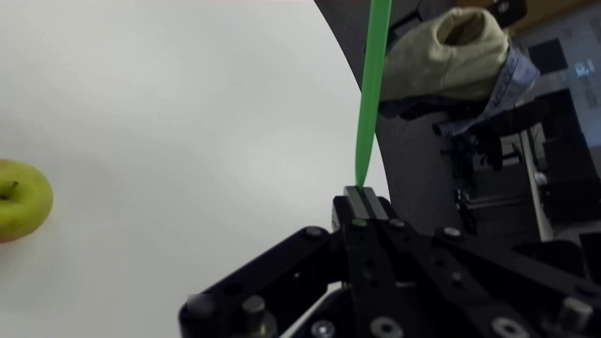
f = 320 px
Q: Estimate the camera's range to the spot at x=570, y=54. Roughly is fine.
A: 3.95 m
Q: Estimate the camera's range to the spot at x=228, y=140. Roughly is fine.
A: 0.50 m
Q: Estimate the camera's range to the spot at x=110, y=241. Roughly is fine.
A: 0.35 m
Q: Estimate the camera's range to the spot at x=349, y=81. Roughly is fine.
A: 0.84 m
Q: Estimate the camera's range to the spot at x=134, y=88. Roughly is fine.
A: 0.41 m
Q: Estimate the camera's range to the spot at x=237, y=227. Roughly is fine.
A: 0.47 m
